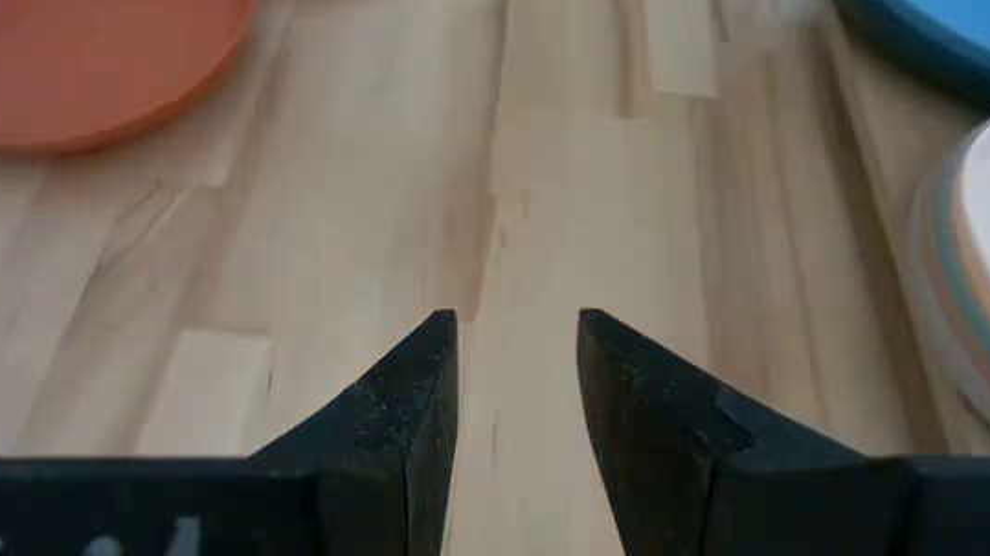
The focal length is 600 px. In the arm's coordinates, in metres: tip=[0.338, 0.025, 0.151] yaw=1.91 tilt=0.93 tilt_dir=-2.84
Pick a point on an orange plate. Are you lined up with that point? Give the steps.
Orange plate: at (59, 13)
Where the gripper would land, going straight down: (477, 482)
Gap right in the image ≈ -0.252 m
Gap up in the image ≈ 0.259 m
Image right, in the arm's axes = (cos(yaw), sin(yaw)) = (cos(1.91), sin(1.91)) = (-0.333, 0.943)
Image up, in the arm's axes = (-sin(yaw), cos(yaw)) = (-0.943, -0.333)
Move = gap right × image right + gap up × image up = -0.252 × (-0.333, 0.943) + 0.259 × (-0.943, -0.333) = (-0.160, -0.324) m
Goal = tip + move = (0.338, 0.025) + (-0.160, -0.324) = (0.178, -0.299) m
Length of the move = √((-0.160)² + (-0.324)²) = 0.361 m
Lined up (within 0.02 m)? 0.361 ≥ 0.02, so no
